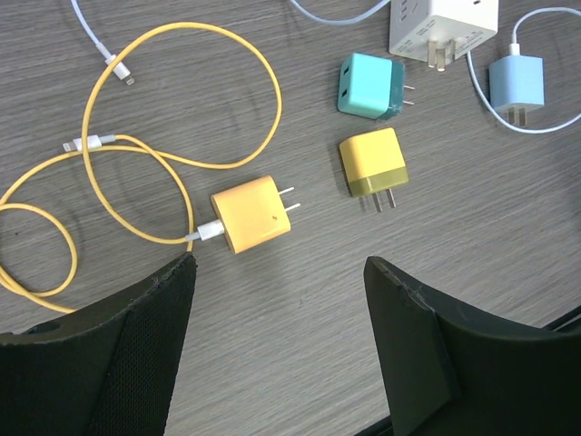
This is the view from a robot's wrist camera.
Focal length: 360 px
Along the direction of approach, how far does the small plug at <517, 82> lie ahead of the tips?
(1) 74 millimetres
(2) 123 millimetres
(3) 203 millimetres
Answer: (3)
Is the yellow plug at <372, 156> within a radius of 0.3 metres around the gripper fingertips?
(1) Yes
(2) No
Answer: (1)
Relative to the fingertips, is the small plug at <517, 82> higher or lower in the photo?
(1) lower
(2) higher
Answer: (2)
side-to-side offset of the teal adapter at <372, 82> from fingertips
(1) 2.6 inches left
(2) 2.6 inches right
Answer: (2)
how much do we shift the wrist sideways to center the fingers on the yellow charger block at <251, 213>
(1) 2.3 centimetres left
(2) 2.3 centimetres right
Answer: (1)
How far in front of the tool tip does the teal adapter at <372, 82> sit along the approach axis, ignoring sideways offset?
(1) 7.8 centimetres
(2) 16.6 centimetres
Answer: (2)
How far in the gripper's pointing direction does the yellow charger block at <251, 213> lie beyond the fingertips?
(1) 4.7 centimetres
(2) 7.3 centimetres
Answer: (2)
